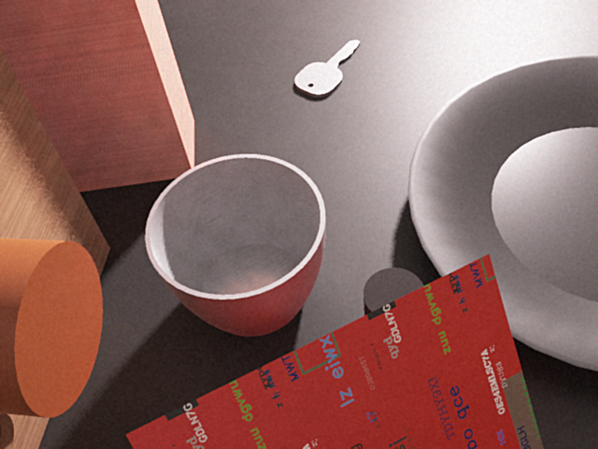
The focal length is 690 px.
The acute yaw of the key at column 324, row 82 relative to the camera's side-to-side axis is 52°.
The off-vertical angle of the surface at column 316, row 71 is 90°.
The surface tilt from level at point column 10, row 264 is 13°.
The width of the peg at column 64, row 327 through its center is 5.2 centimeters.
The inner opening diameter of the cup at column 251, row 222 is 7.4 centimeters.
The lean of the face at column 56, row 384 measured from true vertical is 0°.
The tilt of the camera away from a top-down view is 38°.
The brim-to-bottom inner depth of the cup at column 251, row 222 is 5.2 centimeters.
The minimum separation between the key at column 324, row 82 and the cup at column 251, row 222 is 10.7 centimeters.
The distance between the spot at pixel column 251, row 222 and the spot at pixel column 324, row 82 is 12.2 centimeters.
